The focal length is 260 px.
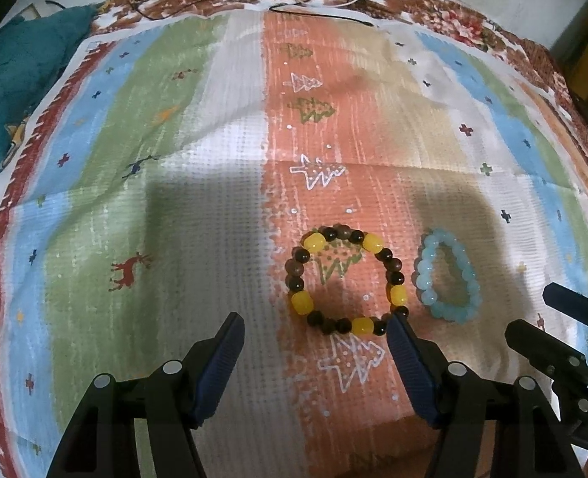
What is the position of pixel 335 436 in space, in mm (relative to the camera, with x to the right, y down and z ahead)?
(22, 115, 119)

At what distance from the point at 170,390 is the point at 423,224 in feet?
0.64

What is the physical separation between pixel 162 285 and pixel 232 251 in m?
0.05

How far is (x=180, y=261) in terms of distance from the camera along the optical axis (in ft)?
0.52

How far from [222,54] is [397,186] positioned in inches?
10.65

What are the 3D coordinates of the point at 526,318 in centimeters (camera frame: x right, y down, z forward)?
(20.6, 6.9, 15.5)

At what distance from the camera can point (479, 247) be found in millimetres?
182

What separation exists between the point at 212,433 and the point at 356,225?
0.539 feet

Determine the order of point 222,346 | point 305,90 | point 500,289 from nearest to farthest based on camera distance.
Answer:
point 222,346
point 500,289
point 305,90

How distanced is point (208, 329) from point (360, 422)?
0.11m

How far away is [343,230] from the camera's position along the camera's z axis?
173 millimetres

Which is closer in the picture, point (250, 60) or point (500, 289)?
point (500, 289)

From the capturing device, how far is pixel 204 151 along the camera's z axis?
184mm

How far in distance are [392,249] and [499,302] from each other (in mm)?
109

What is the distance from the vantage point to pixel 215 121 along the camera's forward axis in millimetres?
206

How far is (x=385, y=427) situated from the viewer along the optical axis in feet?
0.40

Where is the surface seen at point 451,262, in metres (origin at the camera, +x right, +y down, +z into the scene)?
(0.120, 0.017, 0.174)

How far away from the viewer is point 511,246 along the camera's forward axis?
186 millimetres

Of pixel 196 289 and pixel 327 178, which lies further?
pixel 327 178

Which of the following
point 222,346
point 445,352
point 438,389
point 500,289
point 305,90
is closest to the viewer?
point 438,389

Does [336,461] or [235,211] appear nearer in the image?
[336,461]

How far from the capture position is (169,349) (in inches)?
5.27

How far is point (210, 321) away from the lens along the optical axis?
0.473 feet
